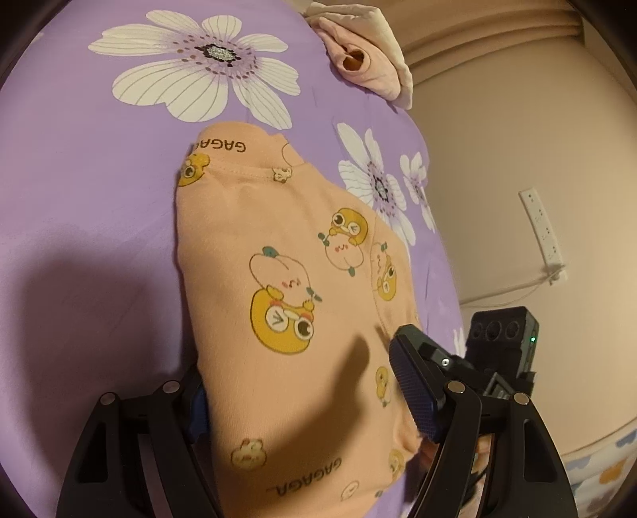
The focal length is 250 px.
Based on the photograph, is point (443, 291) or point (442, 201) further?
point (442, 201)

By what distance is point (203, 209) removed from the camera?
0.098m

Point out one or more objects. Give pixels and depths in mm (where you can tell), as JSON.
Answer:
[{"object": "peach garment", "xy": [279, 279], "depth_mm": 107}, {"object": "purple flowered bedsheet", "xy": [100, 223]}, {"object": "rolled pink garment", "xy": [358, 56]}]

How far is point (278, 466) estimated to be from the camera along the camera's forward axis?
7.0cm

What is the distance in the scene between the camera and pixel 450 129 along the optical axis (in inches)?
36.12

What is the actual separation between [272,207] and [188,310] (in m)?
0.067

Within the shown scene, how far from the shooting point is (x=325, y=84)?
0.954 feet

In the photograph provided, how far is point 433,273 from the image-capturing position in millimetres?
440

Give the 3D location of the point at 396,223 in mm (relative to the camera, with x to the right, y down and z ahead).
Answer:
(117, -75, 347)

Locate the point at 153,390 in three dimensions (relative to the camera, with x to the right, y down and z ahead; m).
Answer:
(-0.065, 0.047, 0.074)

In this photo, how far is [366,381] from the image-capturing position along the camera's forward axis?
125mm

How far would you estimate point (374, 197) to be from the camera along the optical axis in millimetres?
309

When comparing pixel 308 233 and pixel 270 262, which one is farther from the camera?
pixel 308 233

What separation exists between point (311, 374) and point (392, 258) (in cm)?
13.5

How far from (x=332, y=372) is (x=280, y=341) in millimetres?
33

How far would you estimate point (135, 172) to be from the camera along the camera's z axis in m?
0.086

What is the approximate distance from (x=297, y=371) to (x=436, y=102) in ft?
4.686
